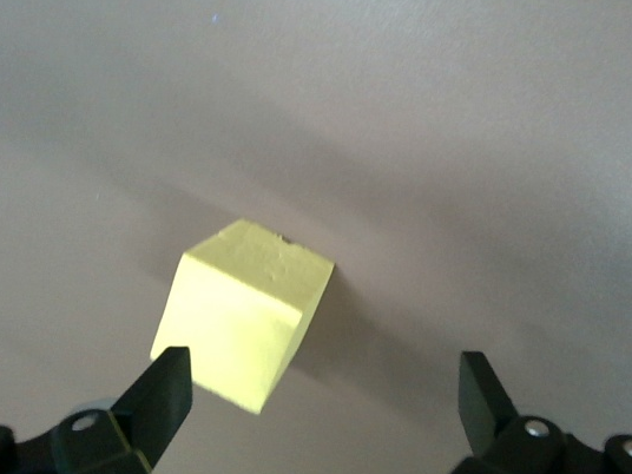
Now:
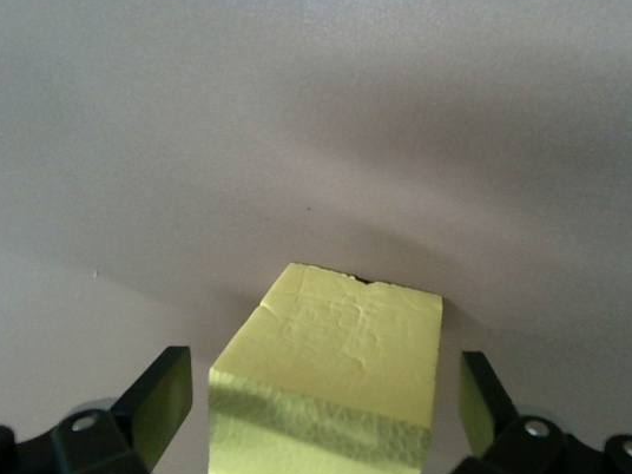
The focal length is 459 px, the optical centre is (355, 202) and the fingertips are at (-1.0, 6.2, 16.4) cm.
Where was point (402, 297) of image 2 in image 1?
[309, 256]
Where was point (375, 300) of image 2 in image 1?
[291, 252]
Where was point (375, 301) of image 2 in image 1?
[291, 252]
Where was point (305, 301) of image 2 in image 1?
[246, 240]
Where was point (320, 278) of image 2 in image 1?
[259, 232]
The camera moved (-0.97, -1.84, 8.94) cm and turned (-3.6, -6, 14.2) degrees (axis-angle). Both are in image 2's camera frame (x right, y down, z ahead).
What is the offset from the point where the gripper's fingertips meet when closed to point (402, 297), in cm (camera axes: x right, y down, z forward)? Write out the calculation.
Same point in image 1: (309, 256)
Lens distortion: small
Without the rotation = (309, 256) rotated by (3.6, 6, -14.2) degrees = (368, 231)
Parallax in y = 231 - 297 = -66 px
Pixels from centre = 231 - 202 = 29 px
Depth = (focal length * move down - pixels from centre * move ahead) / parallax = (459 * (-1.84) - 29 * 8.94) / (-66) = (-844.56 - 259.26) / (-66) = -1103.82 / (-66) = 16.7 cm
Right of the camera = (x - centre x) * depth / focal length = (402 - 355) * 16.7 / 459 = 1.7 cm
Down from the camera = (y - centre y) * depth / focal length = (297 - 202) * 16.7 / 459 = 3.5 cm
From the fingertips = (right, down, depth) - fingertips = (1.7, 3.5, 16.7) - (-1.0, 6.2, 16.4) = (2.7, -2.7, 0.3) cm
Is that point where the fingertips would close? no
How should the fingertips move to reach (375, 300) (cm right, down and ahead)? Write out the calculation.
Same point in image 1: (291, 252)
Lens distortion: small
Without the rotation = (291, 252) rotated by (3.6, 6, -14.2) degrees = (350, 231)
Parallax in y = 231 - 300 = -69 px
Pixels from centre = 231 - 202 = 29 px
Depth = (focal length * move down - pixels from centre * move ahead) / parallax = (459 * (-1.84) - 29 * 8.94) / (-69) = (-844.56 - 259.26) / (-69) = -1103.82 / (-69) = 16.0 cm
Right of the camera = (x - centre x) * depth / focal length = (375 - 355) * 16.0 / 459 = 0.7 cm
Down from the camera = (y - centre y) * depth / focal length = (300 - 202) * 16.0 / 459 = 3.4 cm
From the fingertips = (right, down, depth) - fingertips = (0.7, 3.4, 16.0) - (-1.0, 6.2, 16.4) = (1.7, -2.8, -0.4) cm
Is that point where the fingertips would close? no
